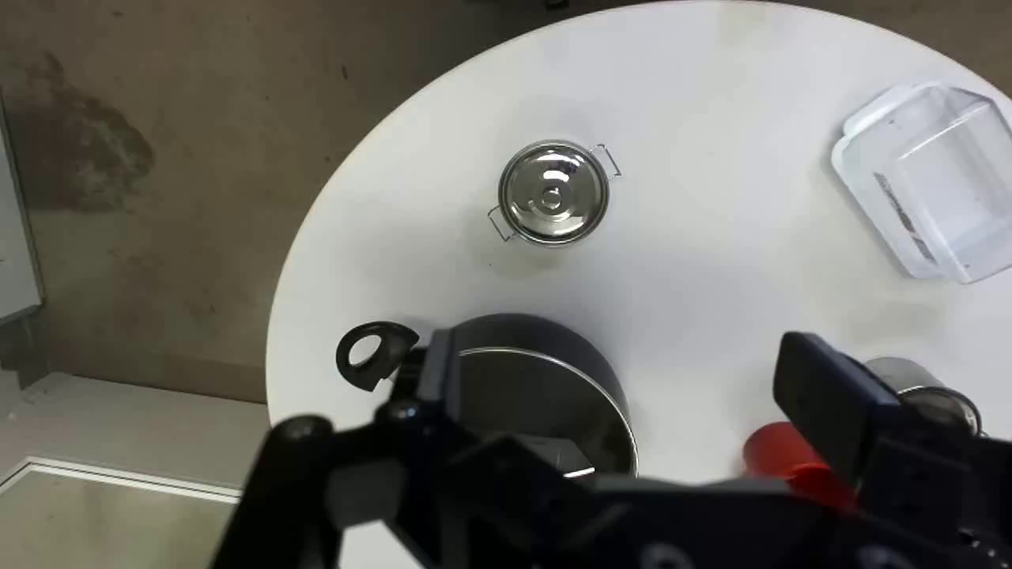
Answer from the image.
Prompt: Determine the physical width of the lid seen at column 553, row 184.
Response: 10.3 centimetres

